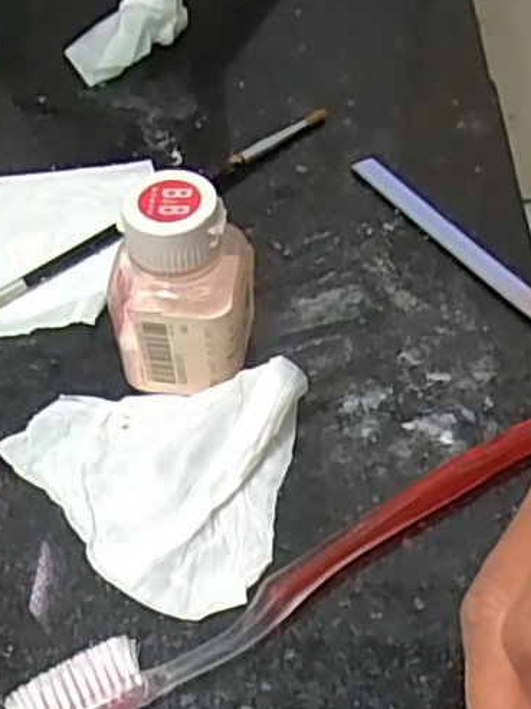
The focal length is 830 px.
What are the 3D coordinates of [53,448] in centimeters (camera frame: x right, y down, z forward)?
(-7.1, 3.2, 27.3)

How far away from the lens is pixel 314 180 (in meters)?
0.367

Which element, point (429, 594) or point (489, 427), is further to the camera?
point (489, 427)

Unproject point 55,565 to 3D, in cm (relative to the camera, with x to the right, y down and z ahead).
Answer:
(-6.5, 6.6, 25.0)

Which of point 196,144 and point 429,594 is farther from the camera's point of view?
point 196,144

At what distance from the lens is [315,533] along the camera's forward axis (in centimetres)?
25.7

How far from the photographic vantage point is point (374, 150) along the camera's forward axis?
0.379 meters

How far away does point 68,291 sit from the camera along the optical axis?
12.61 inches

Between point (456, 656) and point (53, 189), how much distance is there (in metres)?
0.250

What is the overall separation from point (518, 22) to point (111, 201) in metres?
1.078

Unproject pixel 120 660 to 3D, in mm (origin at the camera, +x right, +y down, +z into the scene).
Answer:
(-40, 84, 219)

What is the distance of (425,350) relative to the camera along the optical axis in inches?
11.98

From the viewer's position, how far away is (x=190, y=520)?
0.253 metres

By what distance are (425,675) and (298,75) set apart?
0.985 ft

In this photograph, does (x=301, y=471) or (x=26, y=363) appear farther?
(x=26, y=363)

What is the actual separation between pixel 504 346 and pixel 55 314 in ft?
0.540

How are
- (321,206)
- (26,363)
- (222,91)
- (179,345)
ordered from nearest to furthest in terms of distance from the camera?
(179,345) → (26,363) → (321,206) → (222,91)

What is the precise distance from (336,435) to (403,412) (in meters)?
0.025

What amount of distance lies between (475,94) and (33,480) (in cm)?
26.9

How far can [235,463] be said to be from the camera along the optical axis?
264 millimetres

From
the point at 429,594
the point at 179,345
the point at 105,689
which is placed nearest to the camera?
the point at 105,689

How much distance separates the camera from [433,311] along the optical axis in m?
0.316

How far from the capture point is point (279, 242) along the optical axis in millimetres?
342
